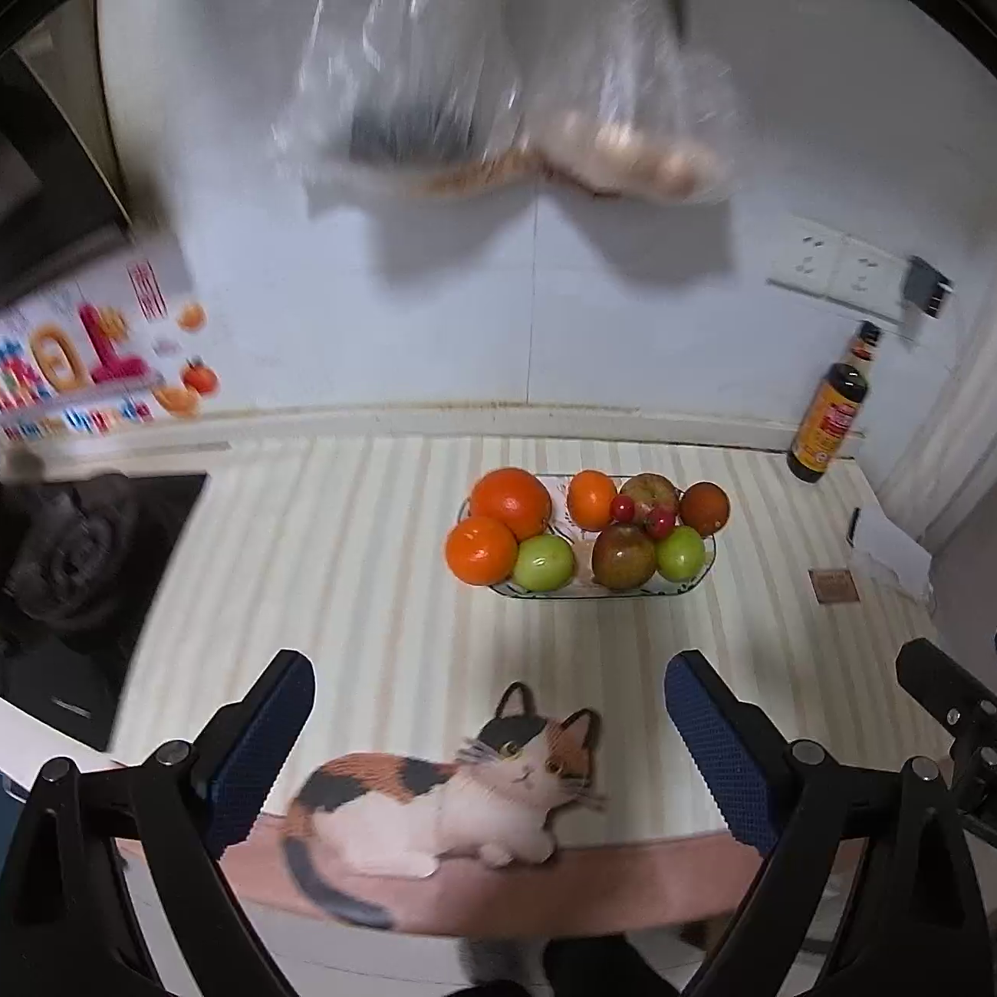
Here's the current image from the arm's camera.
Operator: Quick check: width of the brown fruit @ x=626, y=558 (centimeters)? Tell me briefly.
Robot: Around 6.1 cm across.
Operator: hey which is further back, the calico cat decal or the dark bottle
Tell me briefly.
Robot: The dark bottle is further.
